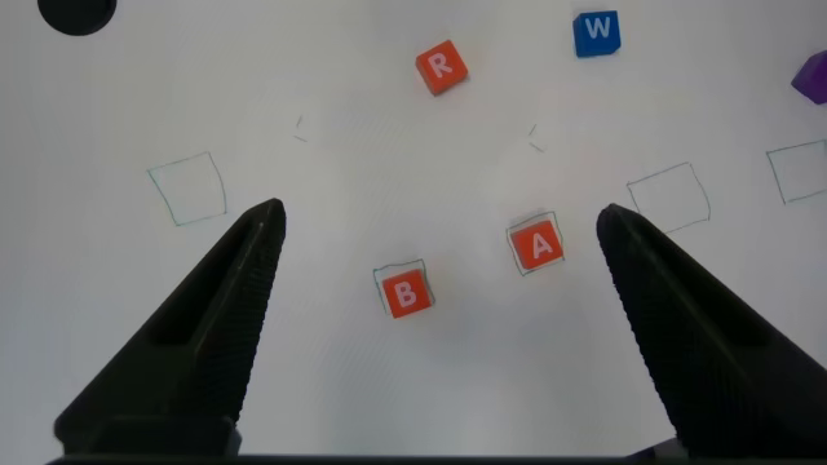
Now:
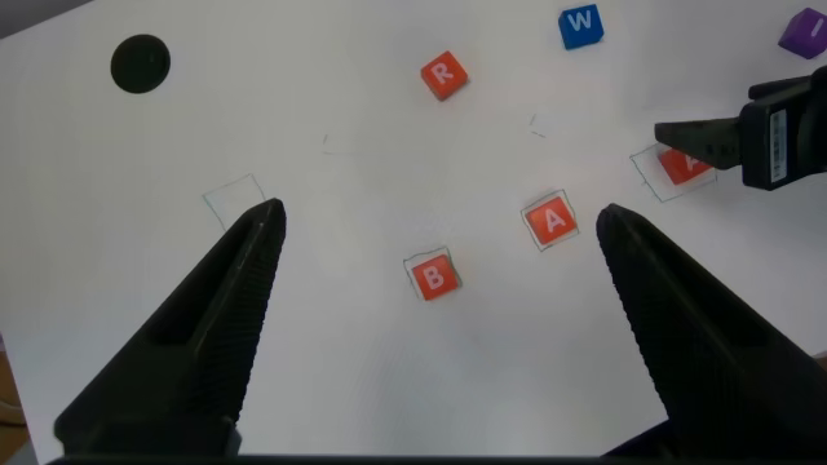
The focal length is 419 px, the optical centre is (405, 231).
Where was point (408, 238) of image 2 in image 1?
[382, 246]
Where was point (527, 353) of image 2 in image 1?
[495, 381]
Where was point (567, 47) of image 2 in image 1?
[579, 54]
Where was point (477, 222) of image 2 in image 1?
[458, 237]
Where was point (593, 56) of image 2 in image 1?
[604, 68]
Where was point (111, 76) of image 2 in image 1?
[40, 12]
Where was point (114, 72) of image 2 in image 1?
[43, 8]
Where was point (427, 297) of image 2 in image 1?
[395, 315]
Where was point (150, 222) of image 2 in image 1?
[81, 196]
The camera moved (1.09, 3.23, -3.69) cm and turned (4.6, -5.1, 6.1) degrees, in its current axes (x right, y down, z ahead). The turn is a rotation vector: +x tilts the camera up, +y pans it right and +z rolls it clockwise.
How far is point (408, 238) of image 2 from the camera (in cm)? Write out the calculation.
Same point in image 1: (382, 246)
Lens distortion: small
With the camera's turn undone = (382, 246) rotated by (-4.6, 5.1, -6.1) degrees = (423, 280)
Parallax in y = 280 - 238 = 42 px
Pixels from centre = 280 - 231 = 49 px
Depth = (focal length * move down - pixels from centre * move ahead) / parallax = (419 * 3.23 - 49 * (-3.69)) / 42 = (1353.37 - (-180.81)) / 42 = 1534.18 / 42 = 36.5 cm
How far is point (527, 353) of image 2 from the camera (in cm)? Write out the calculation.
Same point in image 1: (495, 381)
Lens distortion: small
With the camera's turn undone = (495, 381) rotated by (-4.6, 5.1, -6.1) degrees = (557, 411)
Parallax in y = 411 - 353 = 58 px
Pixels from centre = 411 - 231 = 180 px
Depth = (focal length * move down - pixels from centre * move ahead) / parallax = (419 * 3.23 - 180 * (-3.69)) / 58 = (1353.37 - (-664.2)) / 58 = 2017.57 / 58 = 34.8 cm
